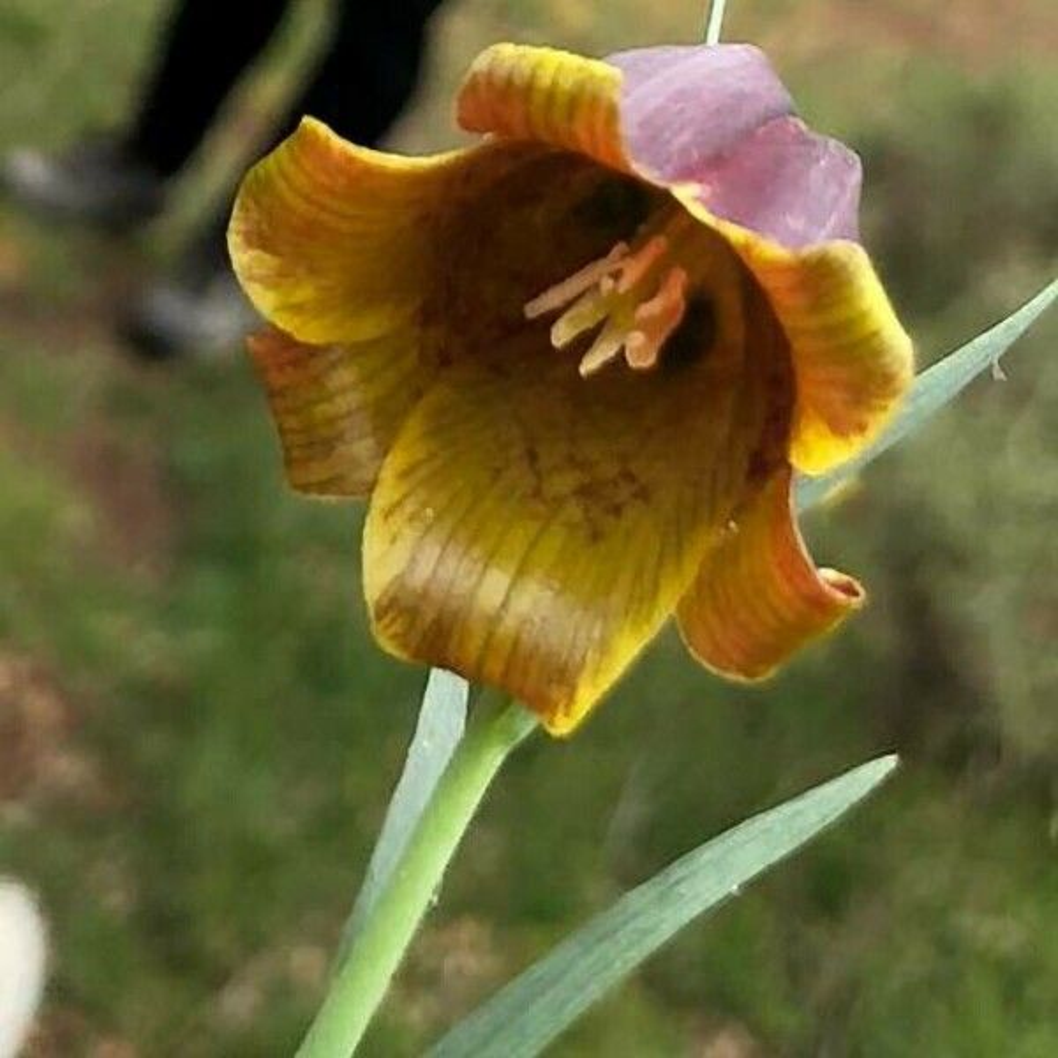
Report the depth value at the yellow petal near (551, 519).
That's 8.2 inches.
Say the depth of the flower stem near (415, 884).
Around 8.5 inches.
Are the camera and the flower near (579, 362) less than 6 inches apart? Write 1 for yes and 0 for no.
0
